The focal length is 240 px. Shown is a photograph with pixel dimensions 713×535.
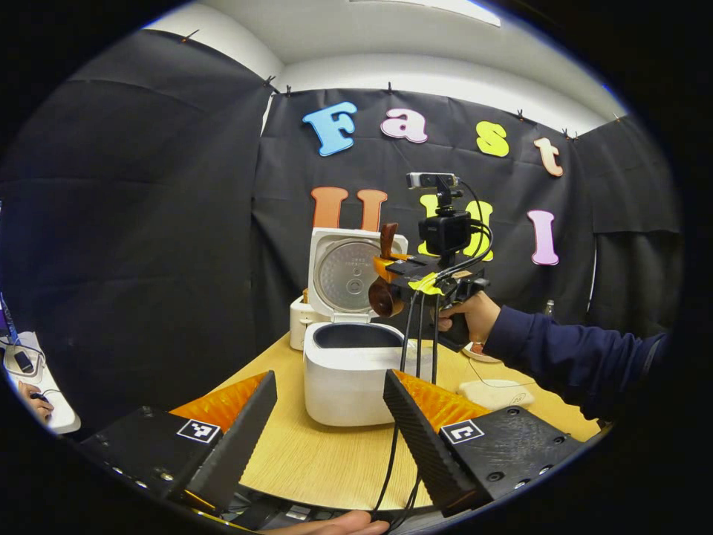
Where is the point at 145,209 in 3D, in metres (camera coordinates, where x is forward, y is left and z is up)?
(0.459, 0.603, 0.198)

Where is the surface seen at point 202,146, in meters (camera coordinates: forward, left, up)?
(0.589, 0.522, 0.482)

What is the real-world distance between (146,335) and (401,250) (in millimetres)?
796

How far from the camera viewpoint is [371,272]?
0.56m

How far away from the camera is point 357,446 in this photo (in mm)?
279

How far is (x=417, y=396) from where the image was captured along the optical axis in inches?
4.19

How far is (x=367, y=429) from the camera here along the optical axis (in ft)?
1.08

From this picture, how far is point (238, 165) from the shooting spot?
767 mm

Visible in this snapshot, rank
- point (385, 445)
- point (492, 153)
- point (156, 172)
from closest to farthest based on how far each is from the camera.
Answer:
point (385, 445)
point (156, 172)
point (492, 153)

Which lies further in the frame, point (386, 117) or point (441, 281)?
point (386, 117)

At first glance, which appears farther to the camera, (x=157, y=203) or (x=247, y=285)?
(x=247, y=285)

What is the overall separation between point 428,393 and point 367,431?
12.99 inches

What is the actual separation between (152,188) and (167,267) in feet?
0.94

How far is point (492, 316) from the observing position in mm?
314

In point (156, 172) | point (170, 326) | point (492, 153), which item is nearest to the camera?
point (156, 172)

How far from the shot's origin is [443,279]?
30.1cm

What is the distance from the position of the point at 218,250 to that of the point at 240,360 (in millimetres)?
524

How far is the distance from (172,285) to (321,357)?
0.58 meters

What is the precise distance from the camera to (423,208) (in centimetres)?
92.6

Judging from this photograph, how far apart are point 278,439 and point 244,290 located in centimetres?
71.5

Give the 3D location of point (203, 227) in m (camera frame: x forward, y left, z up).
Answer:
(0.671, 0.516, 0.159)

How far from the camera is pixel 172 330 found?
575 millimetres
